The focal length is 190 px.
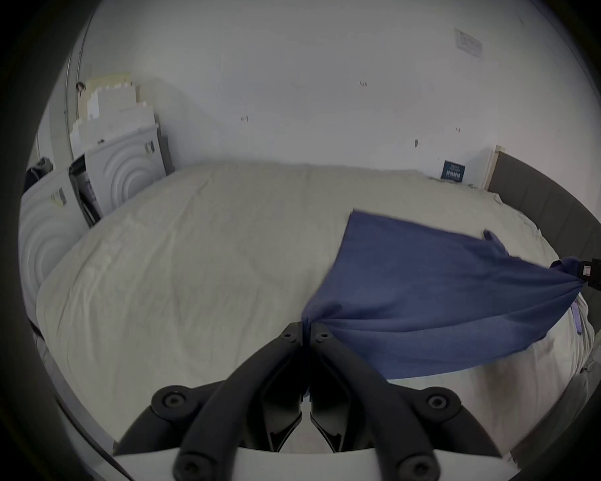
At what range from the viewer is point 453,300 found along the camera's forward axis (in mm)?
241

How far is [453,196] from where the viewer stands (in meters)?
0.638

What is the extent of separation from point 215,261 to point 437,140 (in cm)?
121.9

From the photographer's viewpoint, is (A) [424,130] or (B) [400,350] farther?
(A) [424,130]

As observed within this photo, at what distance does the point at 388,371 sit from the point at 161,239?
1.759 feet

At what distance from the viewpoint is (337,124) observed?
86.1 cm

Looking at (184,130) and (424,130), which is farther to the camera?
(184,130)

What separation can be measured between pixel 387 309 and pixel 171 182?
0.999 m

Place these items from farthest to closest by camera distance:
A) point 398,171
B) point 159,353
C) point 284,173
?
point 398,171 > point 284,173 > point 159,353

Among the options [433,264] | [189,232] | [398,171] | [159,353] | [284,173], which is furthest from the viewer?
[398,171]

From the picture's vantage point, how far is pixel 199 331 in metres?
0.232

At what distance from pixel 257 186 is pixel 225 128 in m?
0.628

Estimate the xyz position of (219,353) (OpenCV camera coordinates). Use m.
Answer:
(-0.109, 0.151, 0.209)

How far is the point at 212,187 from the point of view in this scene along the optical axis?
0.656 meters

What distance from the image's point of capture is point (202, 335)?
22.7 centimetres

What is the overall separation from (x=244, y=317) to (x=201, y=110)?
1213mm

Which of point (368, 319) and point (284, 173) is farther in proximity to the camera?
point (284, 173)

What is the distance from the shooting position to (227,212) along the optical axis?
49.2 centimetres

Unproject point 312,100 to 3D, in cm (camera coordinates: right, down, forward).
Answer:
(5.7, -72.5, 80.3)

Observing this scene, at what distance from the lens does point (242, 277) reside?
316mm

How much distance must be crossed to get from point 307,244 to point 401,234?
215 mm

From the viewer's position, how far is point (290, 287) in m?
0.301

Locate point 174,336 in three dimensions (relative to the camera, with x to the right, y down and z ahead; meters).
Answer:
(-0.190, 0.144, 0.219)
